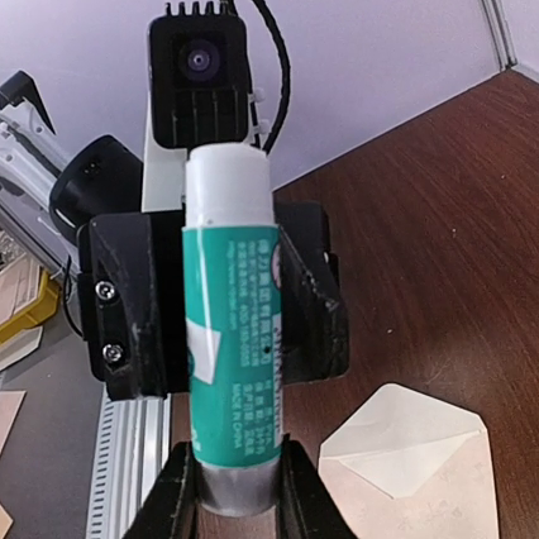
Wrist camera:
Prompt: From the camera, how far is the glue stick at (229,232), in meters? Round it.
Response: About 0.08 m from the camera.

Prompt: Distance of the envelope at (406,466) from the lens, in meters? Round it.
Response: Close to 0.32 m.

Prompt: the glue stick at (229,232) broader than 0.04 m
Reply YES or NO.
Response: NO

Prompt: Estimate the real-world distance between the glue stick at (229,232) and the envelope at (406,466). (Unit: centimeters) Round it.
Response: They're about 36 cm apart.

